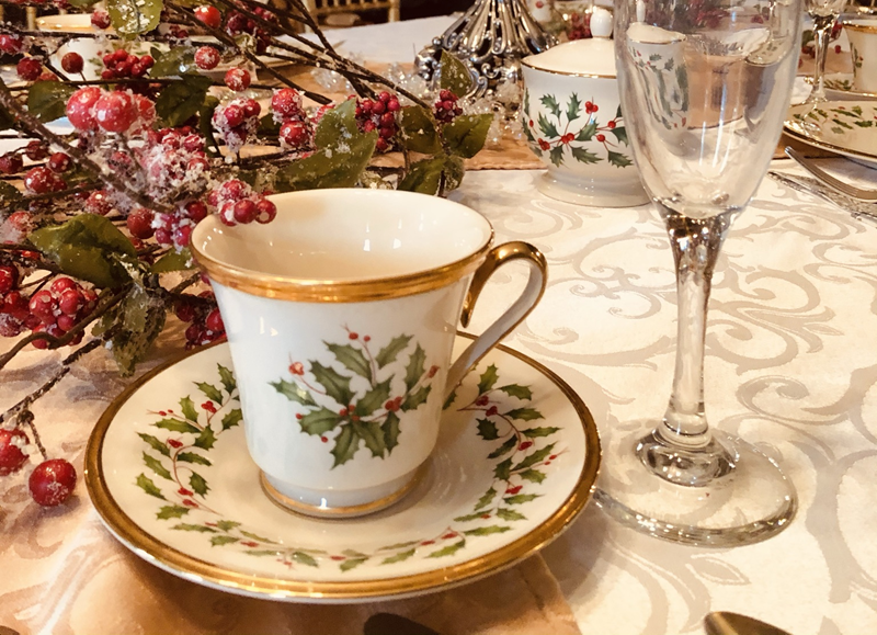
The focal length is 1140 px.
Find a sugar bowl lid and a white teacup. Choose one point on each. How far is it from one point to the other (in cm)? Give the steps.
Sugar bowl lid: at (581, 52), depth: about 57.9 cm
White teacup: at (353, 335), depth: about 31.3 cm
Gap across the image: about 17.0 cm
Depth gap = 57.9 - 31.3 = 26.6 cm
Total distance = sqrt(gap across the image^2 + depth gap^2) = sqrt(17.0^2 + 26.6^2) = 31.6 cm
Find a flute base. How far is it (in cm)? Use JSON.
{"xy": [699, 505], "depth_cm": 34.4}
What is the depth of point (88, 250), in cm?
38.7
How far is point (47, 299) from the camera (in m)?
0.38
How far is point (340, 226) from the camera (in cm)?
36.1
